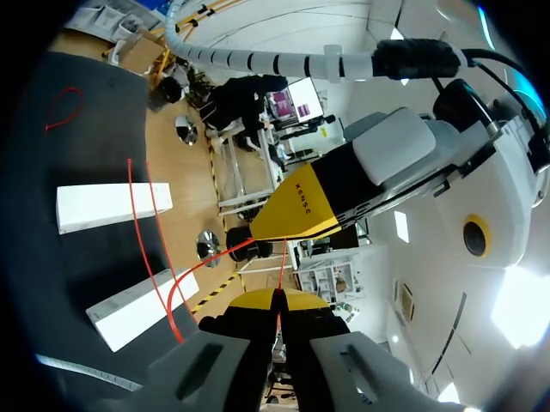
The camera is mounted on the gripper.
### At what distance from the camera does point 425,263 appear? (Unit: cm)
208.4

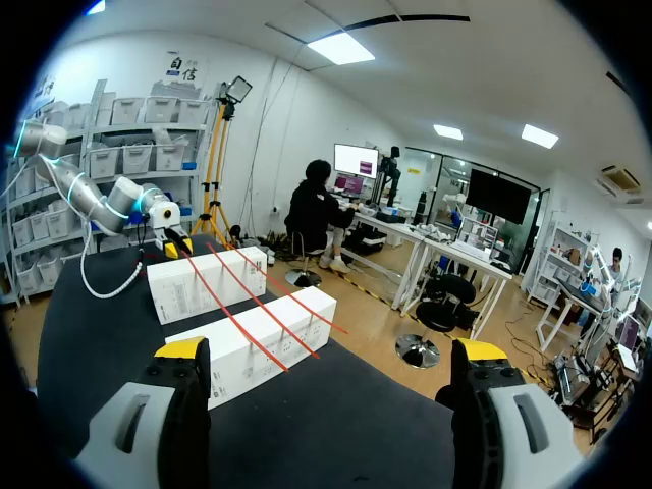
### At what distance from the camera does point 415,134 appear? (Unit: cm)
478.7

